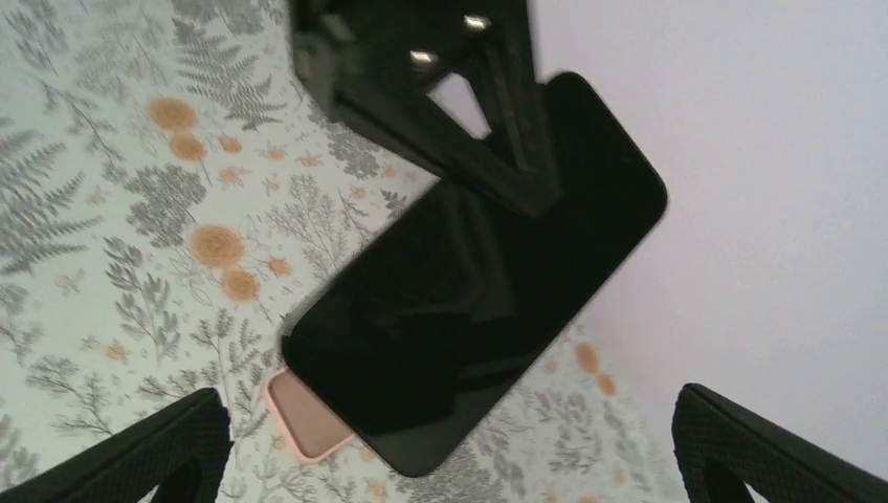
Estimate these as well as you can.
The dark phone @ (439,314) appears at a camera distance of 14.5 cm.
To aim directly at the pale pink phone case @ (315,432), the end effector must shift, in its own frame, down.
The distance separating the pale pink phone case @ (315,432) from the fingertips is 29.7 cm.
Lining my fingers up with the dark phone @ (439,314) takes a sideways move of 0.5 cm to the left.
